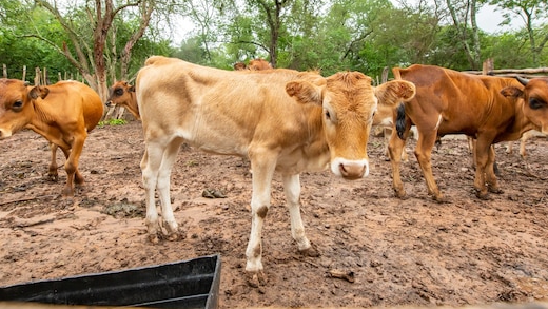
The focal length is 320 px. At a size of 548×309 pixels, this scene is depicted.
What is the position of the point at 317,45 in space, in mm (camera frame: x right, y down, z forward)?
(3119, -7720, 23183)

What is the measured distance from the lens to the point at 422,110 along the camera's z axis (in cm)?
487

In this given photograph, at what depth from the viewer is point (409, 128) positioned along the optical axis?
5336 mm

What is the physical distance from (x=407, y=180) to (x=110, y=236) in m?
4.89

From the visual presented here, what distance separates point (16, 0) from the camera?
1820 cm

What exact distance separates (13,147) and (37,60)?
645 inches

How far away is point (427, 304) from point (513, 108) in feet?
13.9

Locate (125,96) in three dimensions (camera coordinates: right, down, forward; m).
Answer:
(-3.96, -1.55, 8.72)

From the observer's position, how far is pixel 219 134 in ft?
10.6

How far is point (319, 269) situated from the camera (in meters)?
2.98

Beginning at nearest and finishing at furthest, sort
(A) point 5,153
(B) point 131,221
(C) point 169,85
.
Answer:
(C) point 169,85 → (B) point 131,221 → (A) point 5,153

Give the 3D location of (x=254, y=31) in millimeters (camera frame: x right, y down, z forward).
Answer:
(-1382, -8740, 23178)

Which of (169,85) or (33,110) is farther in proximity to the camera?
(33,110)

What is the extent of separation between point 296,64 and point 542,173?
62.5ft

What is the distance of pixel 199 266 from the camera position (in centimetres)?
219

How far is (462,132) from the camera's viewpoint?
5.28 m

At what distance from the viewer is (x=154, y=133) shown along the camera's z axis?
355 cm

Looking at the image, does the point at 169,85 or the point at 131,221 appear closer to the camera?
the point at 169,85

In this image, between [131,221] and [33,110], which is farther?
[33,110]

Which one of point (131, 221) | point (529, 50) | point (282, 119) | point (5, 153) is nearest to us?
point (282, 119)

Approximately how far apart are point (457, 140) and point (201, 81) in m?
9.16

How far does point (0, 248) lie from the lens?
344 cm

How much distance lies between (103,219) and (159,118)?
1722 mm
